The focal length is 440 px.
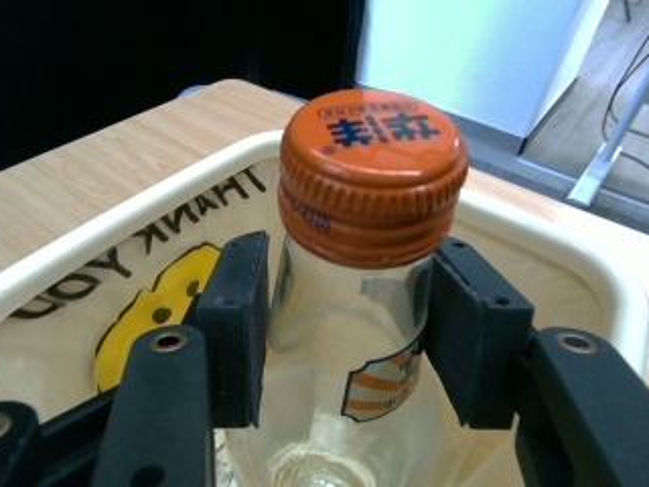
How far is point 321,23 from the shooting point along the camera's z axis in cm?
136.2

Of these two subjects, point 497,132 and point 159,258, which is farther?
point 497,132

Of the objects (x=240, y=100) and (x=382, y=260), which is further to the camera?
(x=240, y=100)

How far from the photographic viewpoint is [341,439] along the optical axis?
0.087m

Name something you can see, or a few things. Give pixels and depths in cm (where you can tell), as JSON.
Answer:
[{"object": "orange cap", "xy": [374, 171], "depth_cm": 6.5}, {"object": "cream bin", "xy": [57, 264], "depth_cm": 13.7}, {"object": "clear glass bottle", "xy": [351, 364]}]

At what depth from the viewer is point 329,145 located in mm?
69

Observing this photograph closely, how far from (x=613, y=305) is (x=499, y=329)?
79mm

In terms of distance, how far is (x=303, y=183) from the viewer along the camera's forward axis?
2.69 inches

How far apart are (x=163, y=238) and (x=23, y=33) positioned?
1.136 metres

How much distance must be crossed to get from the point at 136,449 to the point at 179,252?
0.470 ft

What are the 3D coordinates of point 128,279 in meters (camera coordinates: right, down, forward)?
(-0.075, 0.014, 0.165)

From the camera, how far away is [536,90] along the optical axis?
5.181 feet

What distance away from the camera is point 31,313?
5.40 inches

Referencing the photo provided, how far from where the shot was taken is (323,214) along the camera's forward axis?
0.069 meters

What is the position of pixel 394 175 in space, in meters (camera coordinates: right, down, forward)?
(0.010, -0.010, 0.065)

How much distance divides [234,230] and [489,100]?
170.5cm

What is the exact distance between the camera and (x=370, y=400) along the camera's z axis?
85 millimetres

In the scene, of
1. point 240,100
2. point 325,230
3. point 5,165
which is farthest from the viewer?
point 5,165
